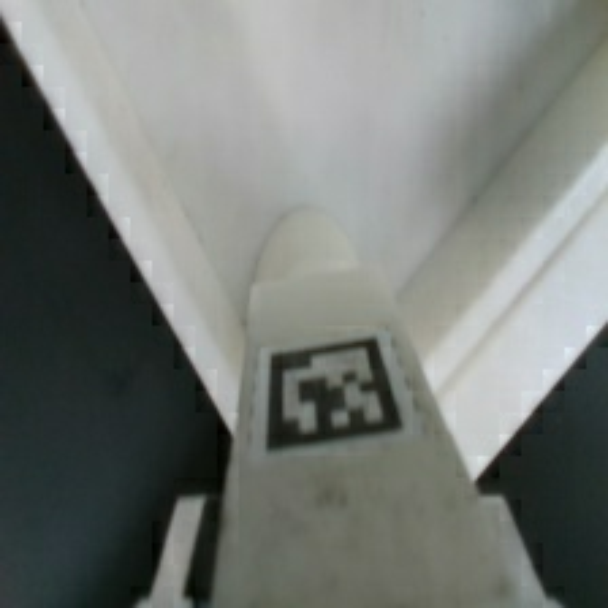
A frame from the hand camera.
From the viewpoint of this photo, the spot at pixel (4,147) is 0.119 meters away.
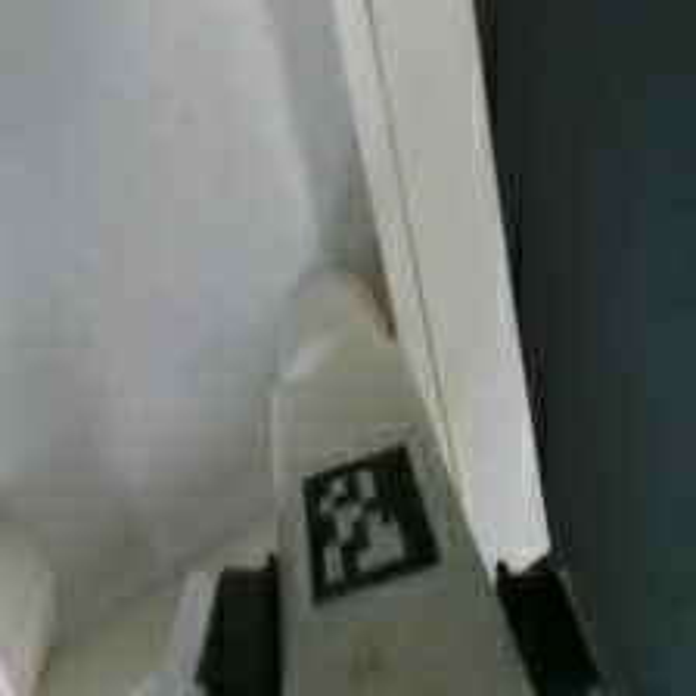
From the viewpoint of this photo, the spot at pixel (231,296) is 0.144 meters away.
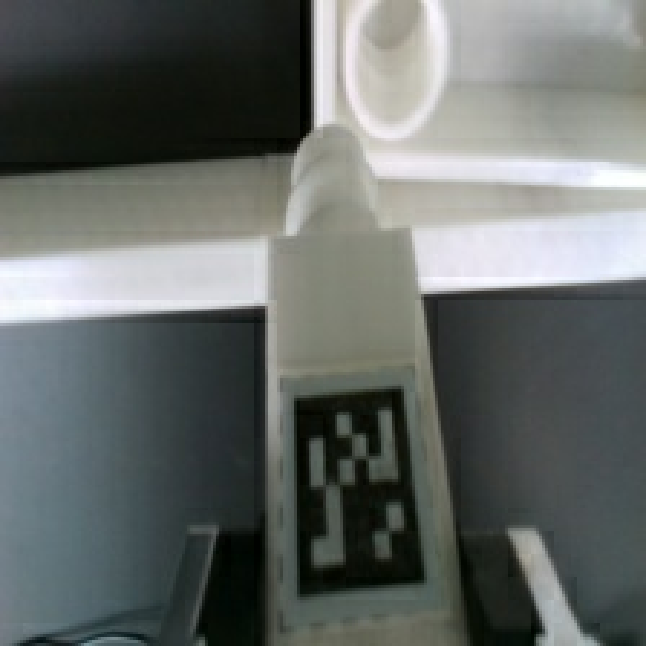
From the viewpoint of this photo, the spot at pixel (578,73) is 0.177 meters away.
